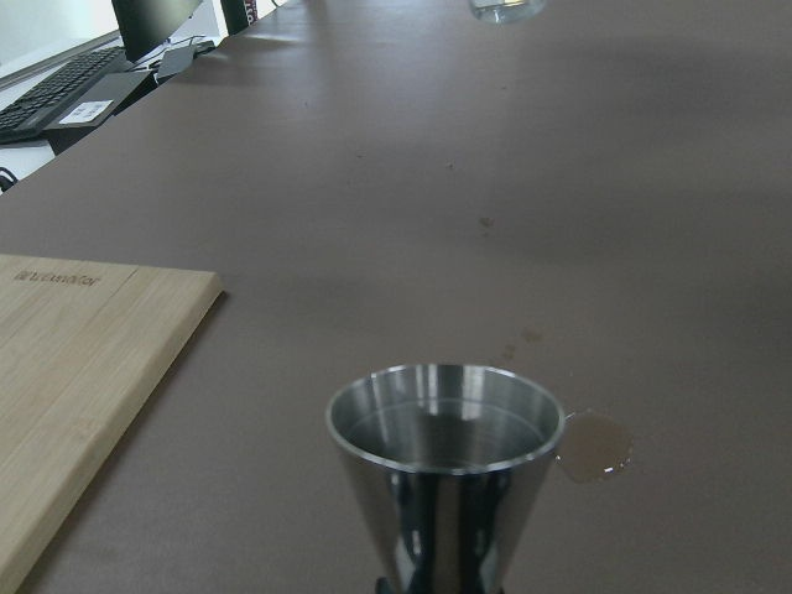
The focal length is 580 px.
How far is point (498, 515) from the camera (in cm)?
11.3
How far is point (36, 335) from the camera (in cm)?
37.6
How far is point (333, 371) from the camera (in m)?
0.357
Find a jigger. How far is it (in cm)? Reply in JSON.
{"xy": [447, 446], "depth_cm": 14.7}
